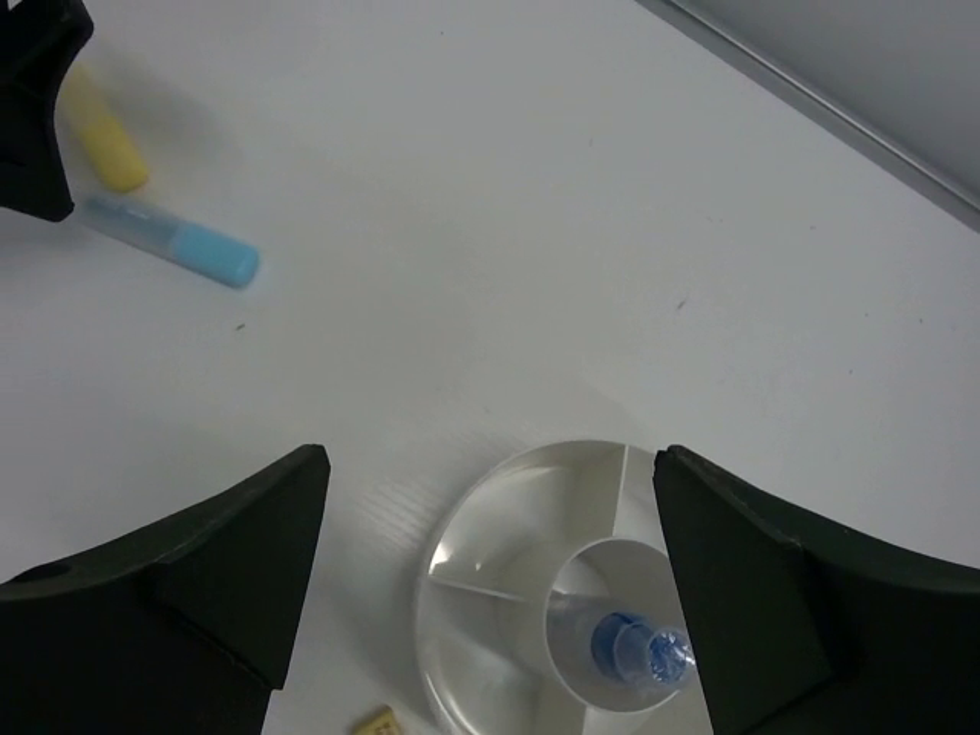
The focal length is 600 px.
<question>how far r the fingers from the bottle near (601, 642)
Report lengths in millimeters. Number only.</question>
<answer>100</answer>
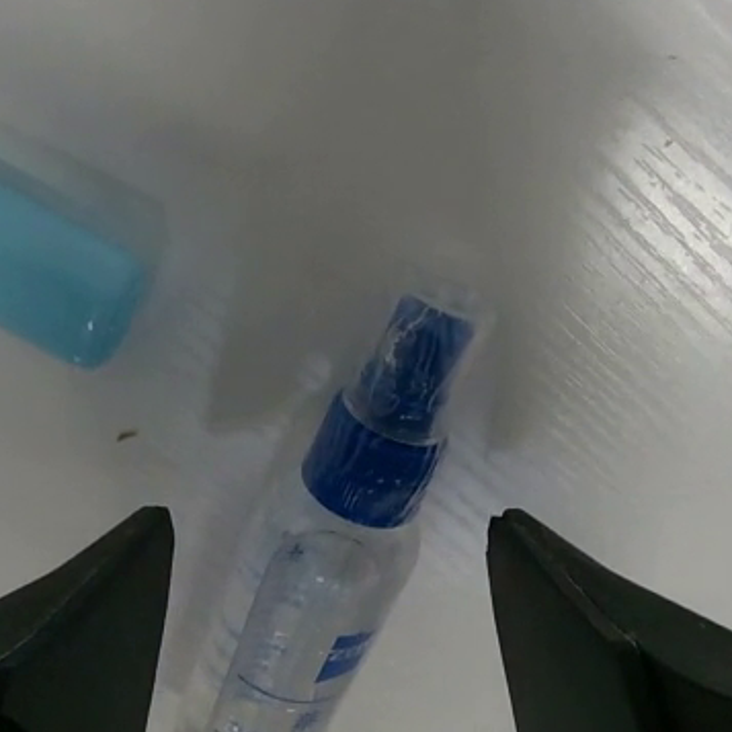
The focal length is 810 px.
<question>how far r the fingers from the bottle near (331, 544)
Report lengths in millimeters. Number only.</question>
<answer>11</answer>
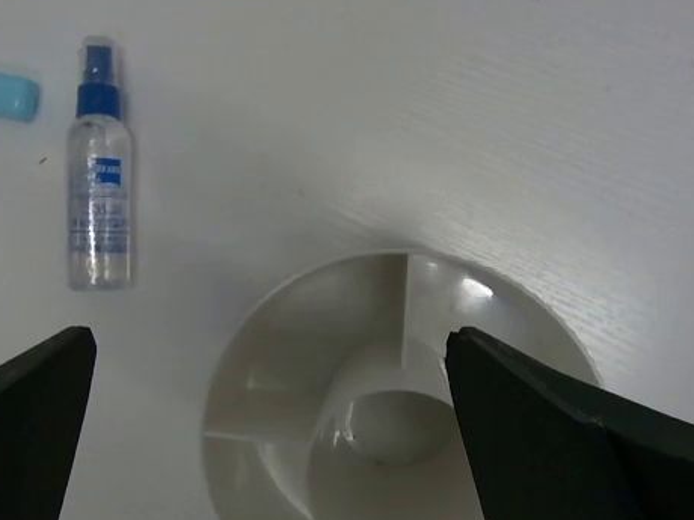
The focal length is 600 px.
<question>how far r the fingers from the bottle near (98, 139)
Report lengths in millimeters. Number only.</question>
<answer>201</answer>
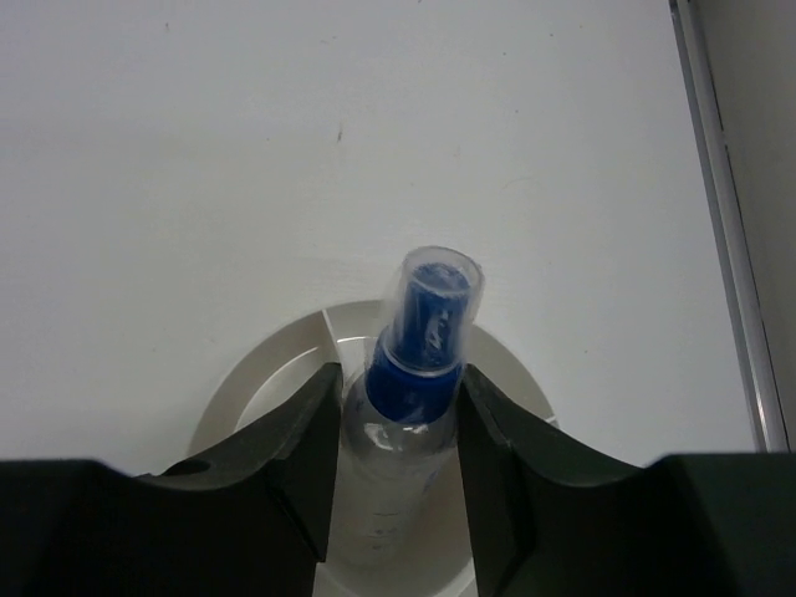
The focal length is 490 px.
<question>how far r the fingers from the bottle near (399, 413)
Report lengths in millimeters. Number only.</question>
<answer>21</answer>
